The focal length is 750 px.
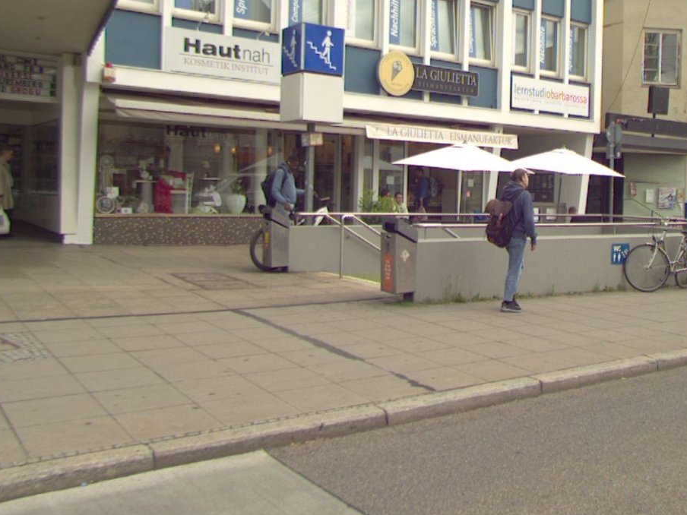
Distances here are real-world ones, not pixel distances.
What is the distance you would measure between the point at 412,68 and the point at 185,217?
19.9 ft

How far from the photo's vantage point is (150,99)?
13944 millimetres

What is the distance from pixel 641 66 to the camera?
77.4ft

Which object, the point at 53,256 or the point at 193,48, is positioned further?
the point at 193,48

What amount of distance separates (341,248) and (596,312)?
15.9 ft

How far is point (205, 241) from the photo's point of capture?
15589 millimetres

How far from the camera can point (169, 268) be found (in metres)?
11.2

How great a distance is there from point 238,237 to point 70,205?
3290 millimetres

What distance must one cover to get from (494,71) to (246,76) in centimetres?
682

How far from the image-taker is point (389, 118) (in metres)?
17.3

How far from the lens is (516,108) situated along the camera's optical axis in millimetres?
19064

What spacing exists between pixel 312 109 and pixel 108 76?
4.31 meters

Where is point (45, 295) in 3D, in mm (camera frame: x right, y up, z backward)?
(-3069, -369, -8362)

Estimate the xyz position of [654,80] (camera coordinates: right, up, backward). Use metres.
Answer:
(10.34, 5.65, -23.77)

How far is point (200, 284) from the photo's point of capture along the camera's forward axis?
9.80 m

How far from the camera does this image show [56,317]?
730 cm

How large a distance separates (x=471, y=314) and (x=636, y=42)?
19.1 m

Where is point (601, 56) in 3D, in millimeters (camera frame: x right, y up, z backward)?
(7388, 5519, -20583)

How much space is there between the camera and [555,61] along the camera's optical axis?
20602 millimetres

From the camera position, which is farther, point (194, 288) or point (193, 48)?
point (193, 48)

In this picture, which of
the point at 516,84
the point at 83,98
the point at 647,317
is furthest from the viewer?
the point at 516,84

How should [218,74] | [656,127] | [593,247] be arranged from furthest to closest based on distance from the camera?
[656,127] → [218,74] → [593,247]

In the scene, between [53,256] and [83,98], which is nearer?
[53,256]
